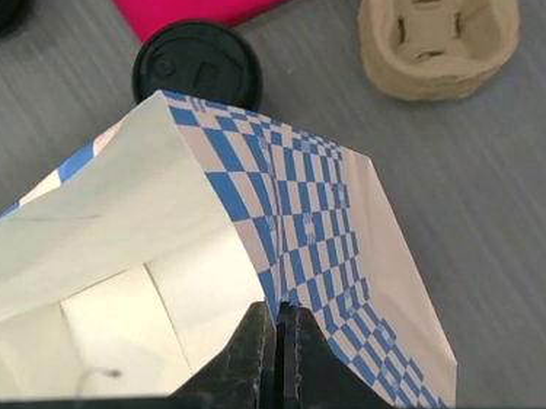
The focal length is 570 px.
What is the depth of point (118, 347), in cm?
35.5
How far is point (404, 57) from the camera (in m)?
0.444
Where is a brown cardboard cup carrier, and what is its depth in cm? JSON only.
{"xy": [440, 9], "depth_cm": 44.7}
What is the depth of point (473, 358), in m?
0.489
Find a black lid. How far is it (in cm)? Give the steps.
Pixel: (200, 60)
Endpoints: (137, 58), (260, 68)
Size in the image = √((260 - 137)² + (68 - 58)²) = 123 px
True size ≈ 8.3 cm
Distance = focal length × true size / size in the image = 570 × 8.3 / 123 = 38.5 cm
